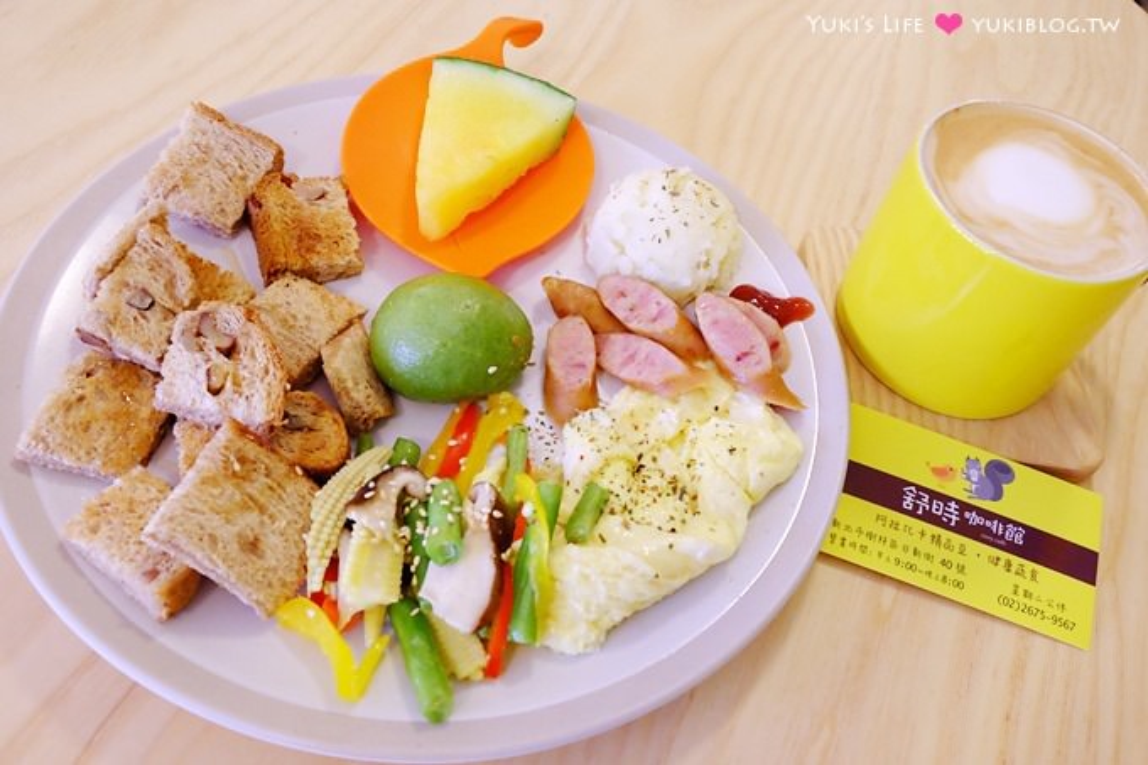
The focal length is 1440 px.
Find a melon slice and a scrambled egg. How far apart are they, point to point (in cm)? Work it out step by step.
Melon slice: pixel (481, 137), depth ≈ 51.1 cm
Scrambled egg: pixel (660, 500), depth ≈ 43.4 cm
Difference across the image ≈ 13.6 cm
Depth difference = 51.1 - 43.4 = 7.7 cm
Total distance = √(difference across the image² + depth difference²) = √(13.6² + 7.7²) = 15.6 cm
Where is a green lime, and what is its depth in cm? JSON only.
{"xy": [449, 338], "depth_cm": 45.2}
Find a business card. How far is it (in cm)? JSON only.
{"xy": [968, 526], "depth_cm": 46.6}
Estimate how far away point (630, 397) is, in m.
0.459
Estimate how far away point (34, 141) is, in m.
0.525
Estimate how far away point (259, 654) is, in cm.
40.3
